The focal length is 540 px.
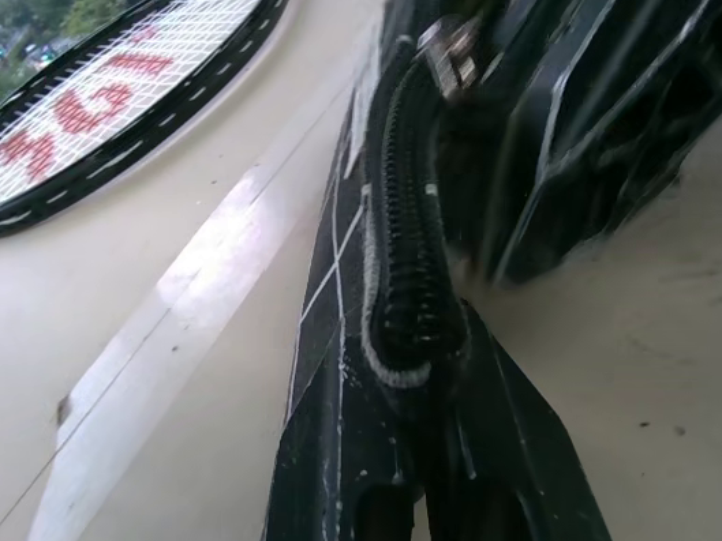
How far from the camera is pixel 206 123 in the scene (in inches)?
13.37

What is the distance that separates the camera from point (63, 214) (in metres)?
0.330

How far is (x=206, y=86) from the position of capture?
349mm

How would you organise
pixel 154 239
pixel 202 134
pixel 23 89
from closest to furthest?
pixel 154 239 < pixel 202 134 < pixel 23 89

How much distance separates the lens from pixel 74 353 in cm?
23.8

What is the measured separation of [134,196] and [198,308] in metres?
0.123

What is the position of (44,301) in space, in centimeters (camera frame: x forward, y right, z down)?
(27.5, -16.5, 1.6)

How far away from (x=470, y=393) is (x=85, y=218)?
0.312 m

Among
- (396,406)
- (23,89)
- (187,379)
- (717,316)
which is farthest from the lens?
(23,89)

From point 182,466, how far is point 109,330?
0.091 m

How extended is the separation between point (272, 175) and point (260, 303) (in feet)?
0.278

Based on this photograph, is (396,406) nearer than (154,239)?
Yes

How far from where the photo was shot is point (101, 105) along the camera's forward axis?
0.395 m

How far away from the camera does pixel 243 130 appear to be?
31.6cm

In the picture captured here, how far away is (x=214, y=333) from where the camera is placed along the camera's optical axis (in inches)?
8.35

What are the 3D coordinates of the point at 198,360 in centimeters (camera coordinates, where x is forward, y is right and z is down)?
(20.6, -6.3, 3.5)

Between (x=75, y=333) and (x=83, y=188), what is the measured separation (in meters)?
0.121

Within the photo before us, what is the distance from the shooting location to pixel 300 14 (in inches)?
15.51

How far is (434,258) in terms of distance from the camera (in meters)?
0.068

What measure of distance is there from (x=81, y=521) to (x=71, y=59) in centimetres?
45.0

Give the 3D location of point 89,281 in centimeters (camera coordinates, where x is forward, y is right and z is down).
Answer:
(27.2, -13.9, 0.6)

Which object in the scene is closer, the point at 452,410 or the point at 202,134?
the point at 452,410

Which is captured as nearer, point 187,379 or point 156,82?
point 187,379
